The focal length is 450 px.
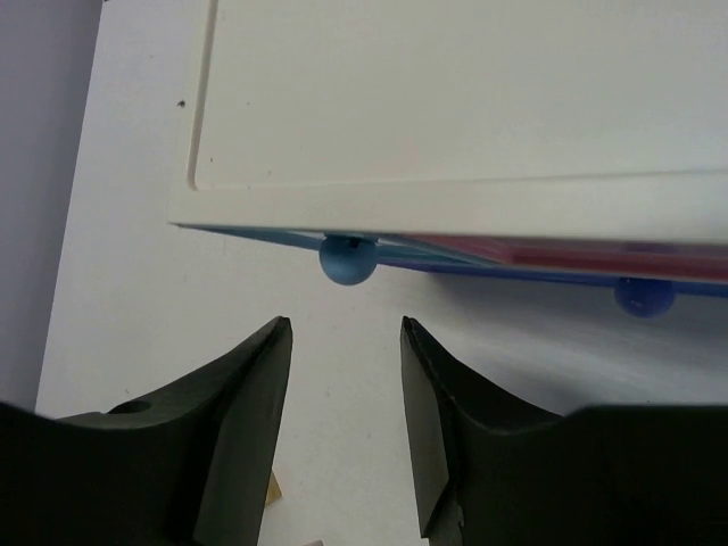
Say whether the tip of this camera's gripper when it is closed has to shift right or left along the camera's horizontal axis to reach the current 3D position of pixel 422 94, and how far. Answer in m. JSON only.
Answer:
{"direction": "right", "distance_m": 0.017}

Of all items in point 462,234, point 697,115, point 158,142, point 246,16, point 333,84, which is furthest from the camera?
point 158,142

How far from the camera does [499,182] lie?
7.3 centimetres

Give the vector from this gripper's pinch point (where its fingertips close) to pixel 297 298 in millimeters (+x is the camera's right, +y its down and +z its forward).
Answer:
(-43, -3, 176)

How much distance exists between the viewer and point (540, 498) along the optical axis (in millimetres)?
43

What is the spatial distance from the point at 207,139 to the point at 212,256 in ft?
0.92

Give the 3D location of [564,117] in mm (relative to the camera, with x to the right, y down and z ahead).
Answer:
(31, -25, 68)

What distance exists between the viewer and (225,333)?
0.38 metres

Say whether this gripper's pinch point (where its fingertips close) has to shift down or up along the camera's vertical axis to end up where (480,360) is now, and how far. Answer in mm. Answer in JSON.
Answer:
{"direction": "down", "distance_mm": 26}

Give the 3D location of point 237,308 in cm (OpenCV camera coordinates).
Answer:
(-10.5, 2.4, 36.8)

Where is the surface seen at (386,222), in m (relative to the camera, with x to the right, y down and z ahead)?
(0.004, -0.011, 0.087)

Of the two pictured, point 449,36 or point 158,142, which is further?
point 158,142

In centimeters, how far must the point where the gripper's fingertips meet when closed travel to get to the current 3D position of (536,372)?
12.0

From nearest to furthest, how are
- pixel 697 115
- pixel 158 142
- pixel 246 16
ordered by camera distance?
pixel 697 115, pixel 246 16, pixel 158 142

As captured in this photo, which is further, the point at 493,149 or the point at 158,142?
the point at 158,142

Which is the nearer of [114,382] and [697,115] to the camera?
[697,115]

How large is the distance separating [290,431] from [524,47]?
0.30m

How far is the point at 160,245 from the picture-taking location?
45.2 centimetres

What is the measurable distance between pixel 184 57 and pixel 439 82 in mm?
459

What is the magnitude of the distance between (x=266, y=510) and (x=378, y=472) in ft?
0.37

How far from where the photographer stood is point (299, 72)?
106mm

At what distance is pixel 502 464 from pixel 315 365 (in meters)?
0.27

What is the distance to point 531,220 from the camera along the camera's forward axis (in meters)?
0.07

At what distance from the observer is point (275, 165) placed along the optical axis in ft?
0.36

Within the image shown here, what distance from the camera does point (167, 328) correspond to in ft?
1.42

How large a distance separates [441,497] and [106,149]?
2.031 feet

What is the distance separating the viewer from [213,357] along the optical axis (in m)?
0.38
